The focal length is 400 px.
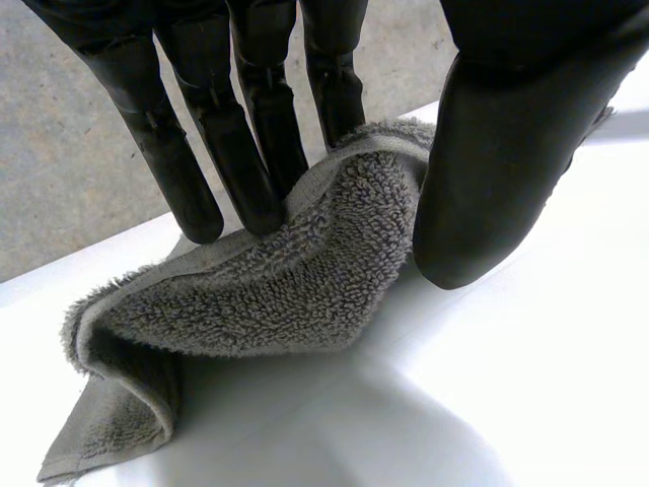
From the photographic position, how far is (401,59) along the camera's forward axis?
30.82 inches

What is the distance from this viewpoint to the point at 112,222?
60.9 centimetres

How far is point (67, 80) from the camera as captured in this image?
544 mm

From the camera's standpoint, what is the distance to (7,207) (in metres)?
0.544

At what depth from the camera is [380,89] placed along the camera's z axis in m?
0.777

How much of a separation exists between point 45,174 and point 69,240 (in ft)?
0.329

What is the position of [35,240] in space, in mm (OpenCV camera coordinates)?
(-417, -9, 568)

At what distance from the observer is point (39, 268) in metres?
0.572

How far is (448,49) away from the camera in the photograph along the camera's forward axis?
832 millimetres

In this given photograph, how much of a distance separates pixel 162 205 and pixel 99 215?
0.091 metres

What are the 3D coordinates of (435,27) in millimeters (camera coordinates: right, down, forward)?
(224, -446, 804)

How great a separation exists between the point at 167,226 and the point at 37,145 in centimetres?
20.3

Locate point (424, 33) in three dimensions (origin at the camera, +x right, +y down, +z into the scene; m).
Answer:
(0.198, -0.428, 0.794)

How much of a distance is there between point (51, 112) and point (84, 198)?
0.123m

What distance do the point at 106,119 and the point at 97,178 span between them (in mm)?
87

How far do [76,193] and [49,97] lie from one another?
0.132 metres

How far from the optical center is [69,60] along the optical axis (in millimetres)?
541

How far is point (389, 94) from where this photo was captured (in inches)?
31.08
